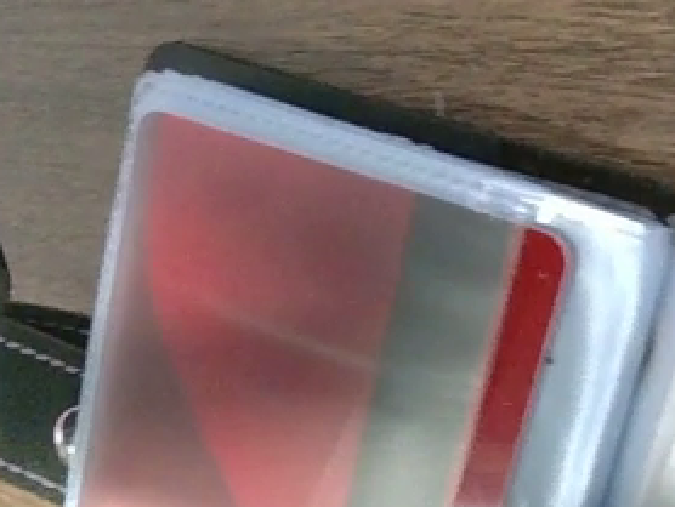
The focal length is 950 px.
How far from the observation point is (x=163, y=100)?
0.11 m

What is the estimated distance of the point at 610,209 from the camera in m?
0.09

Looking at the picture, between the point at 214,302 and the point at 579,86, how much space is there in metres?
0.05

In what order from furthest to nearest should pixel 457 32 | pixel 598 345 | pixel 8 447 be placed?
pixel 8 447 > pixel 457 32 > pixel 598 345

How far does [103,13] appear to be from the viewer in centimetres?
14.8

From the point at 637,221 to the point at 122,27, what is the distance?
8.9 centimetres

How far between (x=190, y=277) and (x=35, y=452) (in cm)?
5.8

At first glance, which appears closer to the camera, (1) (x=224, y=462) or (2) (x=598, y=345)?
(2) (x=598, y=345)

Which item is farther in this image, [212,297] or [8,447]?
[8,447]

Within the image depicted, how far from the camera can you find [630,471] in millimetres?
84

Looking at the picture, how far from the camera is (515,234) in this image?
8.8 cm

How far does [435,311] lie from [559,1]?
3.6 centimetres

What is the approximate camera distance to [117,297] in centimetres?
11.9

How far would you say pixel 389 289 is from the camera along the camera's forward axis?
0.317 feet

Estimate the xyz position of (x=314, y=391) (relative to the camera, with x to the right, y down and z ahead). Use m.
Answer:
(-0.002, 0.015, 0.103)

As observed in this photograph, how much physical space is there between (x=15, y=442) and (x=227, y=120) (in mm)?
76

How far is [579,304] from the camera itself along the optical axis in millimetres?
85

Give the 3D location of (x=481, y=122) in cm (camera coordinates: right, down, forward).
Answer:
(1.6, -1.5, 10.7)

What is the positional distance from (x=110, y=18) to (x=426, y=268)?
2.97 inches

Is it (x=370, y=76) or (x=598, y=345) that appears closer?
(x=598, y=345)

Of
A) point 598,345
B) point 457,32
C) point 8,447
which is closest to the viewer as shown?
point 598,345

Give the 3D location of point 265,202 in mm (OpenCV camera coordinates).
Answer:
(-7, -5, 106)

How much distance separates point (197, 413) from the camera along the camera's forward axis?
4.45 inches
